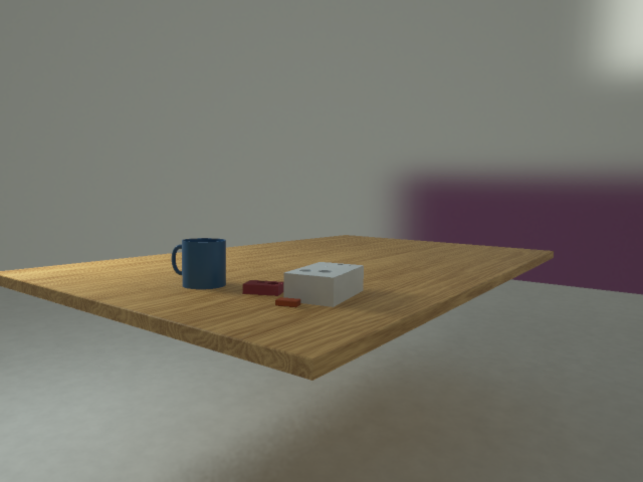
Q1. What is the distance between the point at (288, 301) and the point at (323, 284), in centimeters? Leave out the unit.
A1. 7.3

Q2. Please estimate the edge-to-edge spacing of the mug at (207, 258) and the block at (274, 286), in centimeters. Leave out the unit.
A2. 6.9

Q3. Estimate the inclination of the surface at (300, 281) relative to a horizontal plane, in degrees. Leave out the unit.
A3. 90

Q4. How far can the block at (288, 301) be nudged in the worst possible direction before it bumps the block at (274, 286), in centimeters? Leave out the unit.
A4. 6.5

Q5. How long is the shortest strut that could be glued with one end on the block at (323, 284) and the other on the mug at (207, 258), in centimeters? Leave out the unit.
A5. 18.9

